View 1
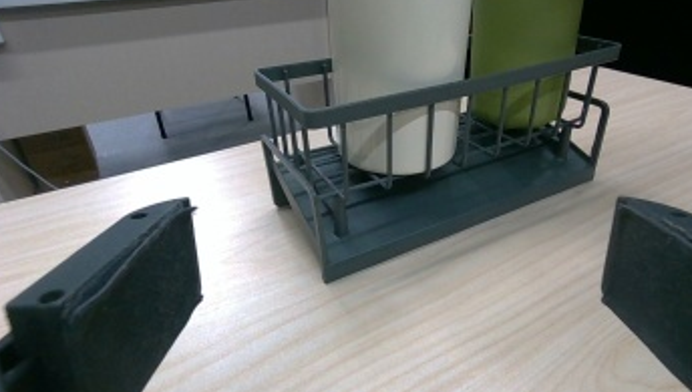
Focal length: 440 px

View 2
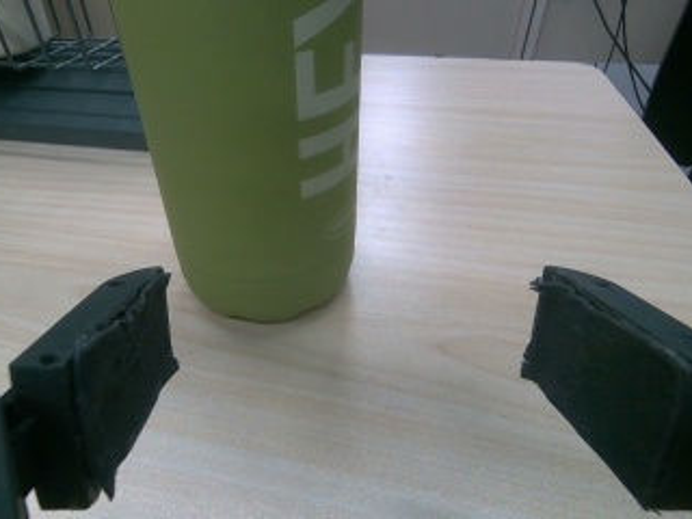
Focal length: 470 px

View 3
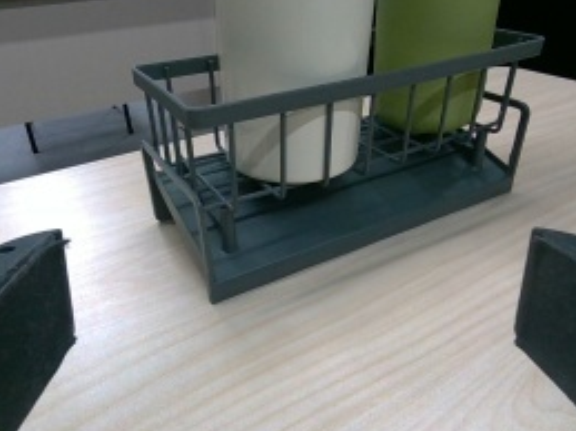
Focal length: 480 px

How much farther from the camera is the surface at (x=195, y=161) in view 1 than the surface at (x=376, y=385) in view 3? 19.3cm
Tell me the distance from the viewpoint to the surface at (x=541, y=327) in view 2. 9.6cm
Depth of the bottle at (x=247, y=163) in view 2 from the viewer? 13.4cm
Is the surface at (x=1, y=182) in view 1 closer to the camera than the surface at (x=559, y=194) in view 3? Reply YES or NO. NO
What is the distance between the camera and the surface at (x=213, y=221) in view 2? 14.8cm
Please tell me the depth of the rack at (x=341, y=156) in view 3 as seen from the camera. 25.7cm
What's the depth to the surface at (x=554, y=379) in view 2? 9.3cm
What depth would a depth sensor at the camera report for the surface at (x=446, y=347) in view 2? 17.4cm
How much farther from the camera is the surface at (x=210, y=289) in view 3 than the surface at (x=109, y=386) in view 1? 17.3cm
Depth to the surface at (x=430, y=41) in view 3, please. 28.5cm
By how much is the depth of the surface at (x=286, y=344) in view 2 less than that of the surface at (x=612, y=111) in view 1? 28.3cm
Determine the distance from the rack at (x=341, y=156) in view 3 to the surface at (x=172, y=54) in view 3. 140.7cm
